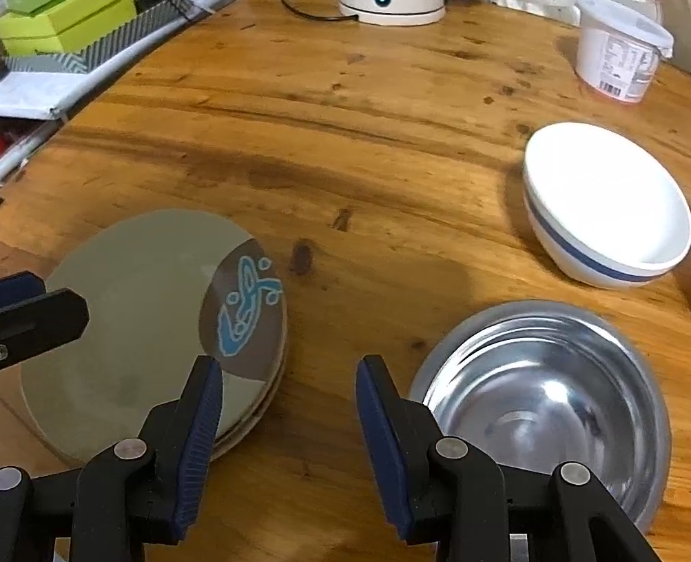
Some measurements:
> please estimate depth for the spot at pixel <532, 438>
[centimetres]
about 18.4 cm
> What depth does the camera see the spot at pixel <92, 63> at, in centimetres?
about 44.1 cm
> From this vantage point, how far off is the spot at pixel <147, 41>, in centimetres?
about 50.4 cm
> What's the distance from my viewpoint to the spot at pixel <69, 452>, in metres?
about 0.152 m
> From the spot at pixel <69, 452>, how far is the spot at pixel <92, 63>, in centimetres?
about 52.0 cm
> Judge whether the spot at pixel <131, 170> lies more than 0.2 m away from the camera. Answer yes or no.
yes
